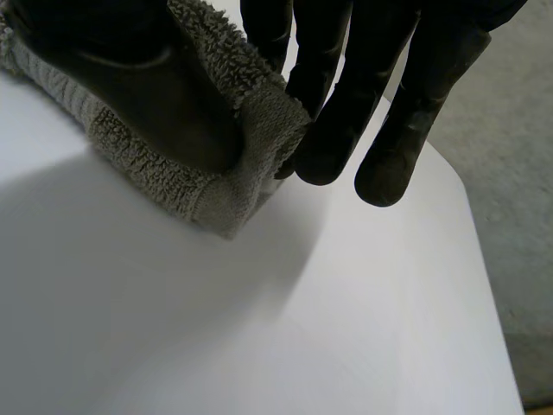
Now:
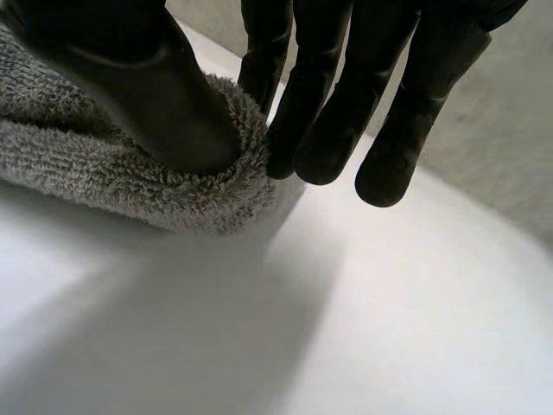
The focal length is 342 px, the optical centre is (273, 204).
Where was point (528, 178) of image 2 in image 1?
[467, 109]
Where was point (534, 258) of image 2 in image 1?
[445, 184]
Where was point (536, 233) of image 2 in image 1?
[460, 167]
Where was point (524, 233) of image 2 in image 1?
[448, 165]
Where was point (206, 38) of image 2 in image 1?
out of view
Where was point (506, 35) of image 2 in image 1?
out of view
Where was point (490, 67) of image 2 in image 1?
out of view
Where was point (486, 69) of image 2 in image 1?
out of view
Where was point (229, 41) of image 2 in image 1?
out of view
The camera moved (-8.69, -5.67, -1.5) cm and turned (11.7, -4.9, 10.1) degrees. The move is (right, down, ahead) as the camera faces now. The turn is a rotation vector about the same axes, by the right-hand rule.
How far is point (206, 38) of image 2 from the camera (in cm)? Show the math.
In image 1: out of view, so can't triangulate
Depth by eye ≈ 68.4 cm
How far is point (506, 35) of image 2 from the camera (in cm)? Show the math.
In image 1: out of view, so can't triangulate
Depth by eye ≈ 52.1 cm
